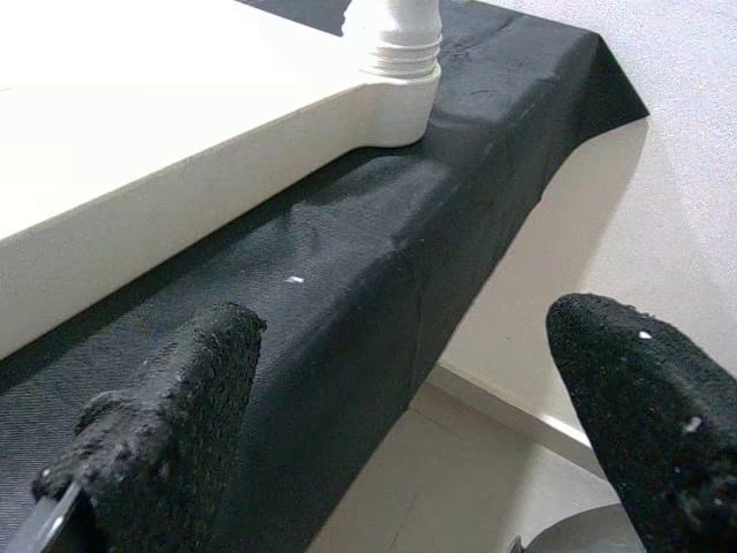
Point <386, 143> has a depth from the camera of 240 mm.
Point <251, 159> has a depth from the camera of 185 mm.
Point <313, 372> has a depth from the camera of 152 mm.
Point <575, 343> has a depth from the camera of 90 mm.
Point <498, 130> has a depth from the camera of 275 mm.
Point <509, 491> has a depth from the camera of 852 mm.
